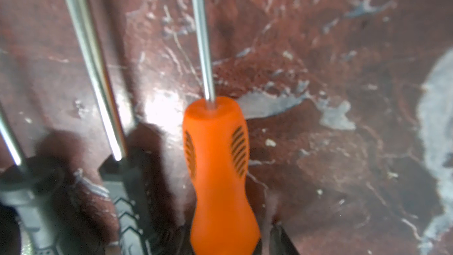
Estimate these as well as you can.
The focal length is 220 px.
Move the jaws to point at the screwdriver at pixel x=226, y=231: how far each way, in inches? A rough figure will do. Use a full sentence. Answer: To line the gripper up with the screwdriver at pixel x=226, y=231, it should move 0 in left and 1 in up.
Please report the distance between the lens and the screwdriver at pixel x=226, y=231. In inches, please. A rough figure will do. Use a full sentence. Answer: From the viewpoint of this photo, the screwdriver at pixel x=226, y=231 is 3 in away.
